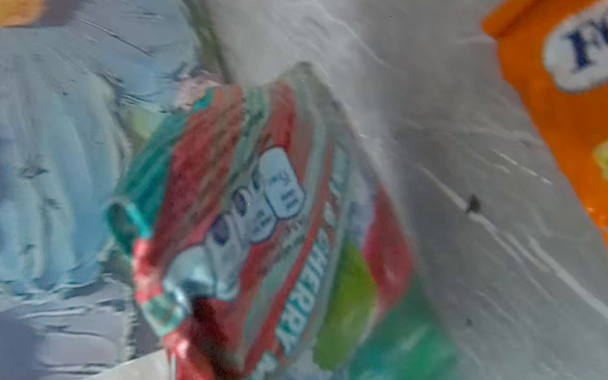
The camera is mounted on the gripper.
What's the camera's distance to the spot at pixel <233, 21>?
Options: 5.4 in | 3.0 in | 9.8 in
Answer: 9.8 in
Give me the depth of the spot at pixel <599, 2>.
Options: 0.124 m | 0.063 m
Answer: 0.124 m
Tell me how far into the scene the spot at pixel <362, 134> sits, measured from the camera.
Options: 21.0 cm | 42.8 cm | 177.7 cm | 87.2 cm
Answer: 21.0 cm
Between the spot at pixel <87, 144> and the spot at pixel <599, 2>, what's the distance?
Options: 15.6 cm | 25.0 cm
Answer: 15.6 cm
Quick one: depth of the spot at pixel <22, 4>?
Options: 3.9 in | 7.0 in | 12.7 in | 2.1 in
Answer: 7.0 in
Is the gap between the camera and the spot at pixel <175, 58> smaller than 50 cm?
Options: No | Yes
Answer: Yes
